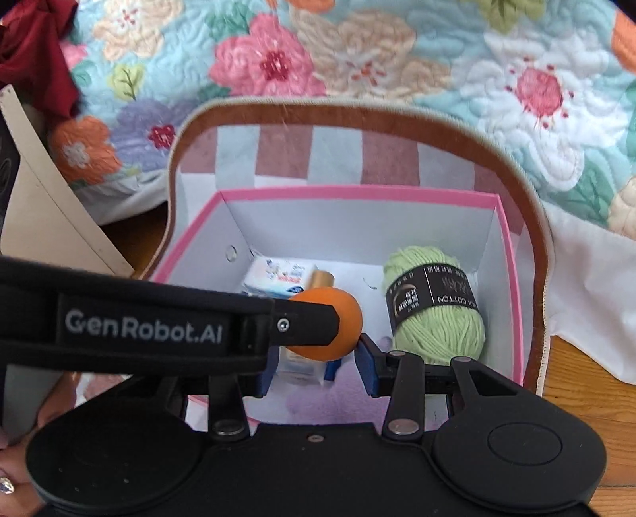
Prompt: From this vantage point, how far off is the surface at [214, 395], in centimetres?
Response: approximately 6.9 cm

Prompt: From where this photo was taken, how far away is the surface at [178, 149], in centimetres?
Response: approximately 37.3 cm

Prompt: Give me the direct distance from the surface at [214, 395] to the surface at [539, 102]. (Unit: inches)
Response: approximately 10.3 in

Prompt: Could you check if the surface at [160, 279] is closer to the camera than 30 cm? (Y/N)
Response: Y

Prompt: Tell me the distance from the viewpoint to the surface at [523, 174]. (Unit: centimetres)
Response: approximately 17.9 cm

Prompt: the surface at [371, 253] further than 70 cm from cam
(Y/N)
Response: N

